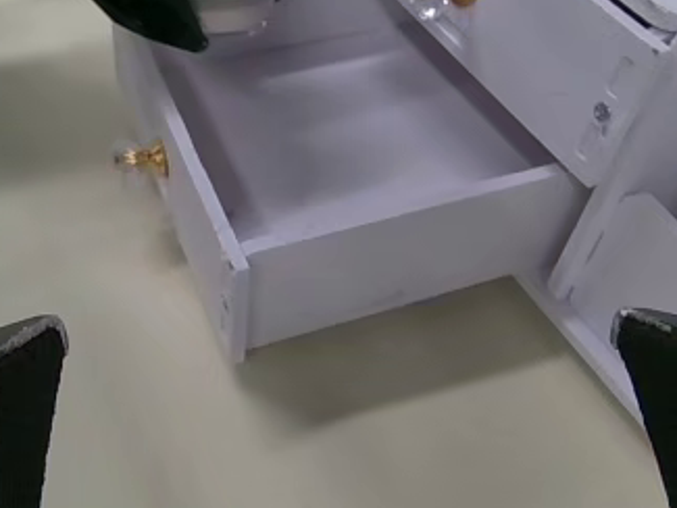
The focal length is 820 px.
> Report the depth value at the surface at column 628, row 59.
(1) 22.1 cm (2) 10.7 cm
1
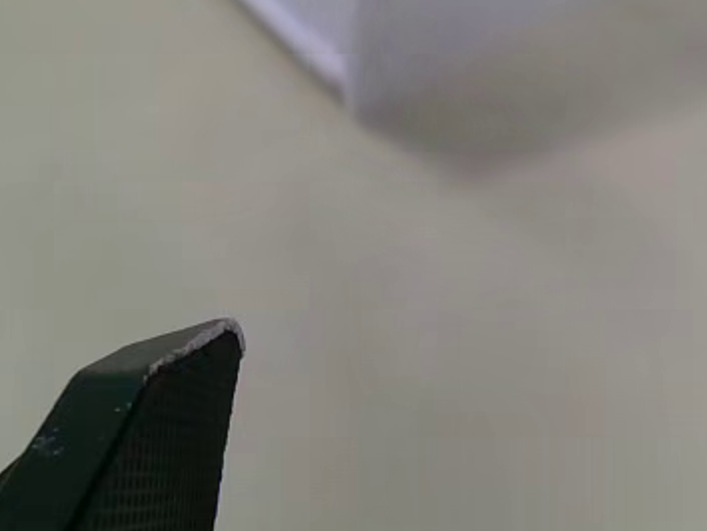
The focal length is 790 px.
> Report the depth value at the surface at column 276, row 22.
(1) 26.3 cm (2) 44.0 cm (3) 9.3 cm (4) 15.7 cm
1
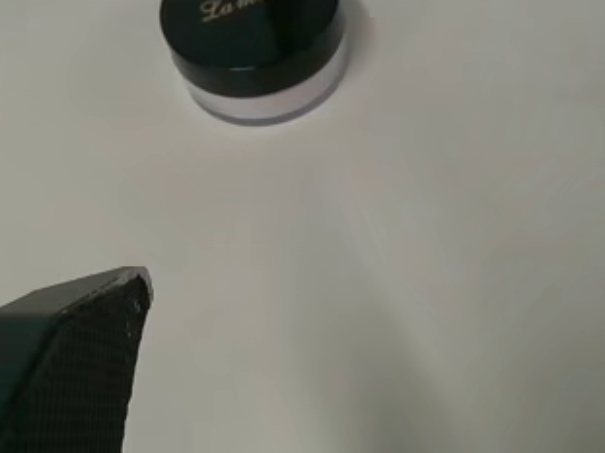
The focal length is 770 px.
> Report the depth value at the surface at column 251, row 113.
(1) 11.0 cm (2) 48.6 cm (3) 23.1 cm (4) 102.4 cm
3
